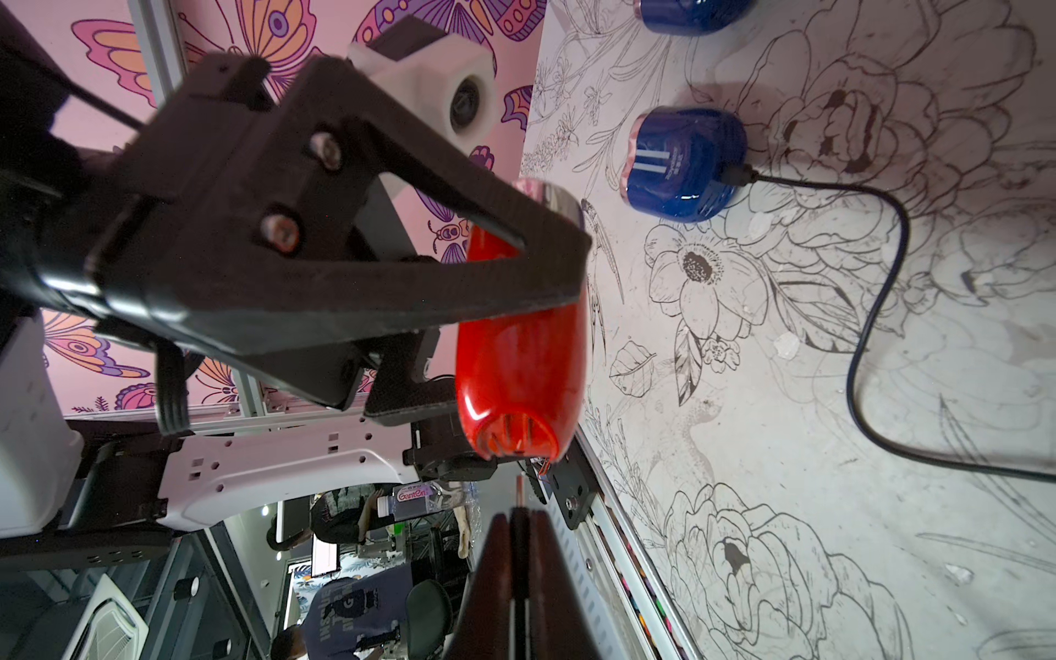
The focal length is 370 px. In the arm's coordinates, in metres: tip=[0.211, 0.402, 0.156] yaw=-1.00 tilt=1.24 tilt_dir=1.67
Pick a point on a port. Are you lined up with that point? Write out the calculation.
Port: pixel (514, 437)
Where the gripper would land if lowered vertically: (869, 459)
Error right in the picture ≈ 0.006 m (measured parallel to the ground, though from here the point appears left of the landing spot)
Error up in the picture ≈ 0.026 m
Picture right, in the arm's axes = (cos(yaw), sin(yaw)) = (cos(-1.00), sin(-1.00)) = (0.540, -0.841)
Picture up, in the arm's axes = (-sin(yaw), cos(yaw)) = (0.841, 0.540)
Move = error right × picture right + error up × picture up = 0.006 × (0.540, -0.841) + 0.026 × (0.841, 0.540) = (0.025, 0.009) m
Goal = tip + move = (0.211, 0.402) + (0.025, 0.009) = (0.236, 0.411) m
Length of the move = √(0.025² + 0.009²) = 0.027 m
Lined up (within 0.02 m)? 0.027 ≥ 0.02, so no
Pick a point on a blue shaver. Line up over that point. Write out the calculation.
Blue shaver: pixel (685, 163)
Where the gripper would land if lowered vertically: (869, 459)
Error right in the picture ≈ -0.064 m
Error up in the picture ≈ 0.127 m
Picture right, in the arm's axes = (cos(yaw), sin(yaw)) = (cos(-1.00), sin(-1.00)) = (0.540, -0.841)
Picture up, in the arm's axes = (-sin(yaw), cos(yaw)) = (0.841, 0.540)
Move = error right × picture right + error up × picture up = -0.064 × (0.540, -0.841) + 0.127 × (0.841, 0.540) = (0.072, 0.122) m
Goal = tip + move = (0.211, 0.402) + (0.072, 0.122) = (0.283, 0.524) m
Length of the move = √(0.072² + 0.122²) = 0.142 m
Already lined up (within 0.02 m)? 0.142 ≥ 0.02, so no
